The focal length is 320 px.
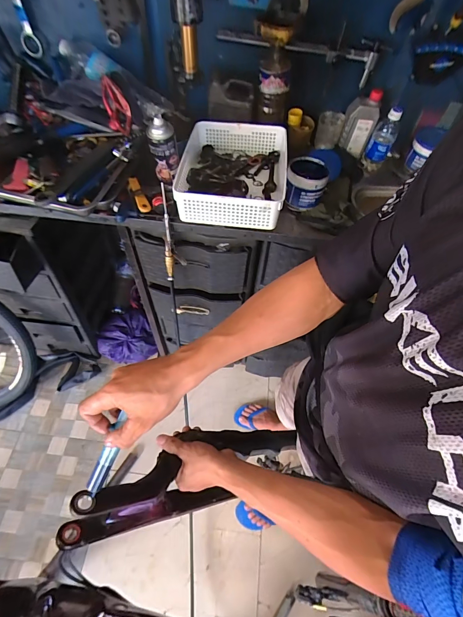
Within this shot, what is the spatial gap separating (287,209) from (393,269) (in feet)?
1.819

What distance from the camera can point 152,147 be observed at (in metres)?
0.737

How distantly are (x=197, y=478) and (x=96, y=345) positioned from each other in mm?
1077

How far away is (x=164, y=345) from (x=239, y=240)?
714 mm

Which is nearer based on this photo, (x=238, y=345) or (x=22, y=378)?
(x=238, y=345)

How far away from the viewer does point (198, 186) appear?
0.790m

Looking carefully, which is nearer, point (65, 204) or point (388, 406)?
point (388, 406)

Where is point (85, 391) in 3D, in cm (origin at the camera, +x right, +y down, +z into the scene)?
(-64.5, 36.6, 142.6)

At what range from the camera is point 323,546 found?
35.8 cm

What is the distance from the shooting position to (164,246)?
827 mm

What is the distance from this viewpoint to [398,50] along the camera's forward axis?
0.785m

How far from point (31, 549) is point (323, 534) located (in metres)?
1.230

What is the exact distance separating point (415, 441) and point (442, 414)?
0.044 meters

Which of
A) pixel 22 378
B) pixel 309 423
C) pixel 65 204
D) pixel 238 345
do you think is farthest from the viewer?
pixel 22 378

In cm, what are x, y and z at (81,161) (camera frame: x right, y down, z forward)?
(-35.2, -34.4, 75.7)

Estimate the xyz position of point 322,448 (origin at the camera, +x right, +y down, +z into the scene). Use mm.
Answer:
(140, 214, 495)

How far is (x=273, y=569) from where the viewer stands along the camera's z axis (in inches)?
44.30

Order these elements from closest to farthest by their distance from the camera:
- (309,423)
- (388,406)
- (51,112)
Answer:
(388,406)
(309,423)
(51,112)

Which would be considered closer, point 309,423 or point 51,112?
point 309,423

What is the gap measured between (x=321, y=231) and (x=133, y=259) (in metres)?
0.522

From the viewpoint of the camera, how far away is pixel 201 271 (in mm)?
907

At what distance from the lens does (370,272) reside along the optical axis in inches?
14.06

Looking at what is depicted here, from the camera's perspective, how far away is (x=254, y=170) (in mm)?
872
